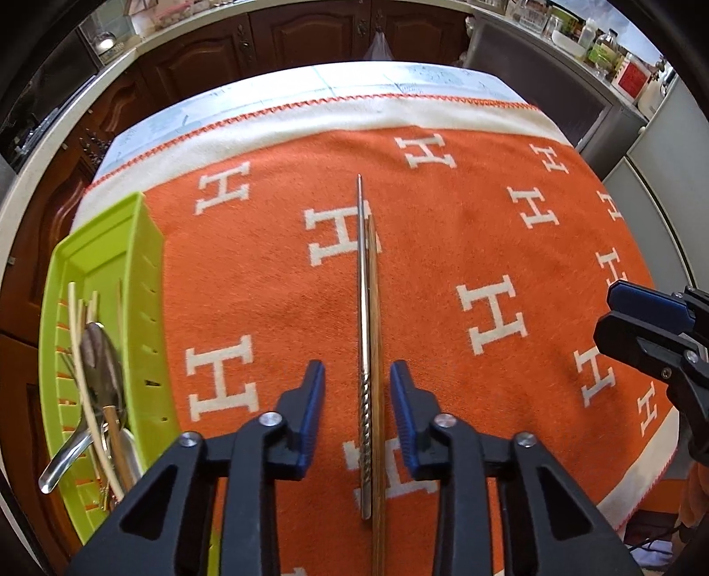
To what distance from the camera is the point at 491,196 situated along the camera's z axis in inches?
7.60

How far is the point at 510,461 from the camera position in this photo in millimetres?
62

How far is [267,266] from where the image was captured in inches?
6.54

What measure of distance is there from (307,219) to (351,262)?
0.04m

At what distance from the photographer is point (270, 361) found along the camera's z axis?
0.480 ft

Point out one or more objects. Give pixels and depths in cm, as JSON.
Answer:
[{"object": "chopsticks", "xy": [367, 336], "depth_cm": 15.0}]

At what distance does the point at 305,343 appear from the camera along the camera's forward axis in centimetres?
15.1

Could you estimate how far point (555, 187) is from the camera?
0.680ft

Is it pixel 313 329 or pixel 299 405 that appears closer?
pixel 299 405

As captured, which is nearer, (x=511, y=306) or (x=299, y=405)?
(x=299, y=405)

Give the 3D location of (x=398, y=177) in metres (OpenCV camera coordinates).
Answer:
(0.035, -0.096, 0.194)

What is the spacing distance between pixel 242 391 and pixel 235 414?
0.01 metres

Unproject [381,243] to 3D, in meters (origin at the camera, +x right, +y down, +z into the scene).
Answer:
(0.019, -0.037, 0.173)

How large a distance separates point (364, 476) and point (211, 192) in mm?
227

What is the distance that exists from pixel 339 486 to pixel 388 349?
83 millimetres

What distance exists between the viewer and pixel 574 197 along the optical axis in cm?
20.6

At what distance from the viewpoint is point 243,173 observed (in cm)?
19.3

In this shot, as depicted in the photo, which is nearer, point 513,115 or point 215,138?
point 215,138
